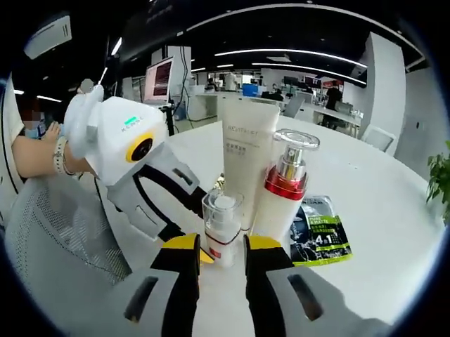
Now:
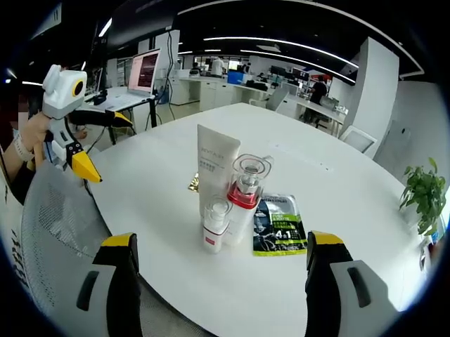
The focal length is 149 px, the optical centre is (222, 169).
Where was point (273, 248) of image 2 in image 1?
[314, 257]
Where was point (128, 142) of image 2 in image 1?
hidden
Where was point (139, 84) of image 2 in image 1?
[155, 94]
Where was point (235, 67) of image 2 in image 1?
[248, 81]
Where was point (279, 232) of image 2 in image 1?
[319, 236]
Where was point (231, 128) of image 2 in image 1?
hidden
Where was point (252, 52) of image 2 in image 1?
[263, 64]
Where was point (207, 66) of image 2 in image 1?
[221, 82]
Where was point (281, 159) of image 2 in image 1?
[309, 161]
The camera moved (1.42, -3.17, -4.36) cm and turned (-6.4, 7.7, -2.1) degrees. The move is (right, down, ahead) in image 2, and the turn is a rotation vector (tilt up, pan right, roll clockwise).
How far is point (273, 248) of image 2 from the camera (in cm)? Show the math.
Match in image 1: (314, 257)
Lens distortion: too large to triangulate
Depth by eye ≈ 23.6 cm
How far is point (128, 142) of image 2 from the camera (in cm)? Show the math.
Match in image 1: hidden, so can't triangulate
Depth by eye ≈ 48.8 cm
